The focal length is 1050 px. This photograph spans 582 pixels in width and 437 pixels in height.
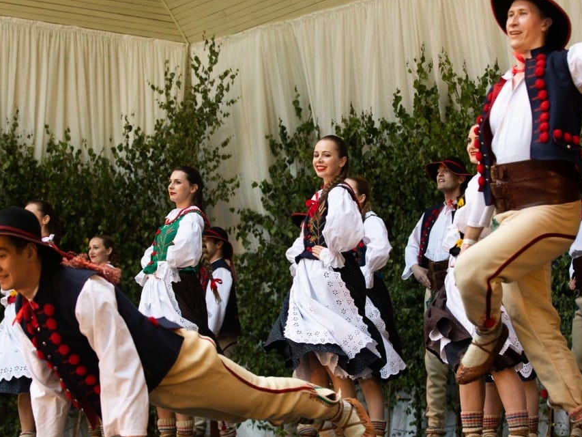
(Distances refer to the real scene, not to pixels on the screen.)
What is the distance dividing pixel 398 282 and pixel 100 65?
372 centimetres

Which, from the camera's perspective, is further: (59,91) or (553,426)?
(59,91)

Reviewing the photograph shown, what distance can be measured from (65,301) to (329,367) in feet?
7.97

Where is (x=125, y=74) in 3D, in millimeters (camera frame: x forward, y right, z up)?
(9687, -1508, 1313)

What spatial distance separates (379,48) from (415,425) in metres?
3.01

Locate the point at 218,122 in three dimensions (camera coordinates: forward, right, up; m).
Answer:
(9.17, -0.63, 0.83)

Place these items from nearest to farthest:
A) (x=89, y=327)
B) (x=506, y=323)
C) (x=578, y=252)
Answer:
(x=89, y=327), (x=506, y=323), (x=578, y=252)

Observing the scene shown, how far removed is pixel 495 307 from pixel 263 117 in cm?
574

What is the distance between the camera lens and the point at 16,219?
3.38 m

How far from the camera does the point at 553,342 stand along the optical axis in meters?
3.67

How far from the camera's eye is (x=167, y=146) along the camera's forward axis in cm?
906

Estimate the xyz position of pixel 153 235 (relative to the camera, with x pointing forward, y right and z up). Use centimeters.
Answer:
(896, -116, -15)

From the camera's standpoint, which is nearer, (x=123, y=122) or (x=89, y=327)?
(x=89, y=327)

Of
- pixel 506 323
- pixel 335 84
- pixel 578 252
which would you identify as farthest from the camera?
pixel 335 84

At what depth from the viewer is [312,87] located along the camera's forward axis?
8.91 metres

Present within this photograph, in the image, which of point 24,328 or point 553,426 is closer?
point 24,328

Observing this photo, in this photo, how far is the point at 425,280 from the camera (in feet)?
21.8

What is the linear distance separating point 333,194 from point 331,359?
2.84ft

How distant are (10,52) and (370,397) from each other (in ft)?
16.3

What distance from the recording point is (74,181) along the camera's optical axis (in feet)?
29.0

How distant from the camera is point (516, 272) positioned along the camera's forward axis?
3.48 m

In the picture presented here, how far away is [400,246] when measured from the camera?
7.54 metres

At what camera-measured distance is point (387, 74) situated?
8350 mm
